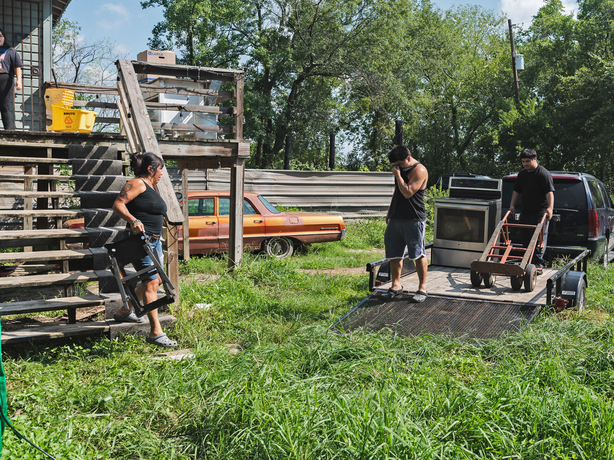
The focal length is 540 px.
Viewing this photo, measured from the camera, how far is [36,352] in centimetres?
488

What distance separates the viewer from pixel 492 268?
6109 mm

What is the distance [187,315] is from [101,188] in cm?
210

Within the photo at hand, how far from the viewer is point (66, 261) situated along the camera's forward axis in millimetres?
7072

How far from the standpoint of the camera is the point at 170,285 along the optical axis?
4.90m

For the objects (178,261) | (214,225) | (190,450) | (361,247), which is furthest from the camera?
(361,247)

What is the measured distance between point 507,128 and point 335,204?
16.3 m

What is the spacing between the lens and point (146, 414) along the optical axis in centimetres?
367

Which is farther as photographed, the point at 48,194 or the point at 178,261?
the point at 178,261

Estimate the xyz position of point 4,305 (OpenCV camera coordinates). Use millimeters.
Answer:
(-2817, 700, 4989)

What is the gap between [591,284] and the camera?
781cm

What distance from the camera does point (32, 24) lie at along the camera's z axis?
11.1 meters

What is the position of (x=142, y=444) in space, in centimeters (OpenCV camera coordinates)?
(-101, 131, 330)

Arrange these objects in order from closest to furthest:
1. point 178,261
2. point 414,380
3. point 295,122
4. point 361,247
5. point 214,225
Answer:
point 414,380, point 178,261, point 214,225, point 361,247, point 295,122

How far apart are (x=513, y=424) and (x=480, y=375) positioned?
36.1 inches

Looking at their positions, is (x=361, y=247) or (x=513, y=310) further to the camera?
(x=361, y=247)

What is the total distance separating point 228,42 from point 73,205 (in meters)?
16.4

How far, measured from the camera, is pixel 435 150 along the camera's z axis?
3285 cm

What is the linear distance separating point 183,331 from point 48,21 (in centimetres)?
875

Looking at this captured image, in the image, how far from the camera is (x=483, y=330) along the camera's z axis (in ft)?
16.6

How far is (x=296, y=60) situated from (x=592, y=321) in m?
20.5

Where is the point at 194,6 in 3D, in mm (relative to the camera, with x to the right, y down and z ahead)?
(-4765, -9470, 22863)

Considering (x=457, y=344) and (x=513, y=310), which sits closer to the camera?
(x=457, y=344)
